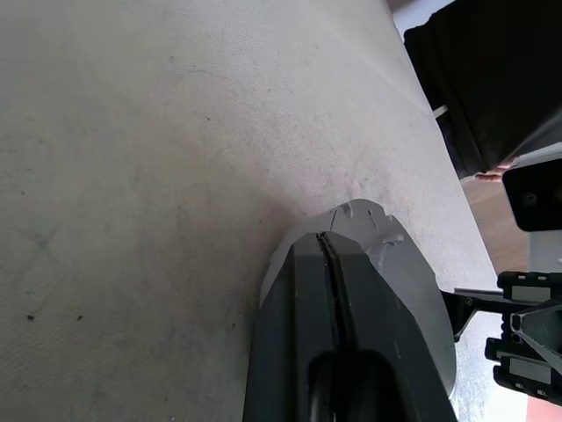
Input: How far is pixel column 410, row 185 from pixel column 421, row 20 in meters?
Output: 0.658m
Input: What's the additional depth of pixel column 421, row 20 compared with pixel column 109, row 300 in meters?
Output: 0.697m
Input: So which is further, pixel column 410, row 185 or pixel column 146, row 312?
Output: Pixel column 410, row 185
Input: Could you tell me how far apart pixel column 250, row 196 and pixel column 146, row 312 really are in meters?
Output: 0.063m
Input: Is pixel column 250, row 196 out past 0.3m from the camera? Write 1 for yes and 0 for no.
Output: 0
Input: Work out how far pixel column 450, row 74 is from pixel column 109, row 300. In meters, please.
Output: 0.876m
